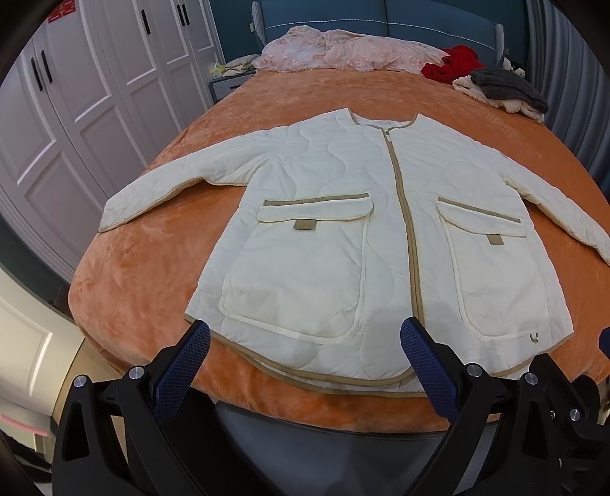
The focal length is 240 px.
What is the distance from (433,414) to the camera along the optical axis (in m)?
0.178

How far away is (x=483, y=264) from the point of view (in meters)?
0.237

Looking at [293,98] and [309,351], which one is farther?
[293,98]

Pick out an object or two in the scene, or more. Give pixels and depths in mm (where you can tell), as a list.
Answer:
- pink blanket (343, 52)
- orange bed cover (160, 252): 339 mm
- cream quilted jacket (336, 214): 314 mm
- red garment (454, 63)

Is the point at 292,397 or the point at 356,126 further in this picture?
the point at 356,126

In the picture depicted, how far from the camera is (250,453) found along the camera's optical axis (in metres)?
0.196

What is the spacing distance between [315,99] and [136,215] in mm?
660

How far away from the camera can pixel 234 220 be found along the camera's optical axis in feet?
1.109

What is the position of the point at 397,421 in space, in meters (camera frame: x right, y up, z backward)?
(0.092, -0.168, -0.183)

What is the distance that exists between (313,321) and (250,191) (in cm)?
24.5

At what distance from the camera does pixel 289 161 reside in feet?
1.331

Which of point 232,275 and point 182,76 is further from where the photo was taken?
point 182,76

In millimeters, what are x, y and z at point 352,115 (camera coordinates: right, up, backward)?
(114, 345, -501)

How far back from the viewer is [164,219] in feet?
1.276

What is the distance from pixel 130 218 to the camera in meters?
0.394

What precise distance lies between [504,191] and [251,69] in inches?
74.35

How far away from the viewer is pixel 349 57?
3.156ft

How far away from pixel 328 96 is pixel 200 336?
2.786 ft
